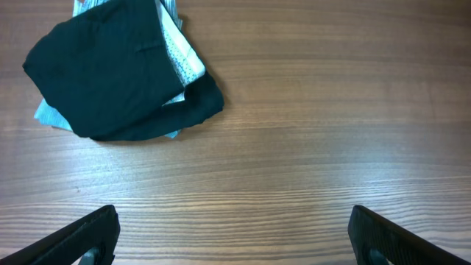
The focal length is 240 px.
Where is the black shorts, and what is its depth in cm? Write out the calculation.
Pixel: (111, 67)
Opposite edges: (75, 18), (162, 134)
Apparent span = √((162 − 75)² + (134 − 18)²) = 145 px
Actual span ≈ 23.5 cm
Distance from the camera = focal length × actual span ÷ apparent span = 240 × 23.5 ÷ 145 = 38.9 cm
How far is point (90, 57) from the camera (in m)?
0.36
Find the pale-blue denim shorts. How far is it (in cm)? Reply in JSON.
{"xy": [51, 116], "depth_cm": 41.4}
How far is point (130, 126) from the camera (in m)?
0.38
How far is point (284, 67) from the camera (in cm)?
51.3
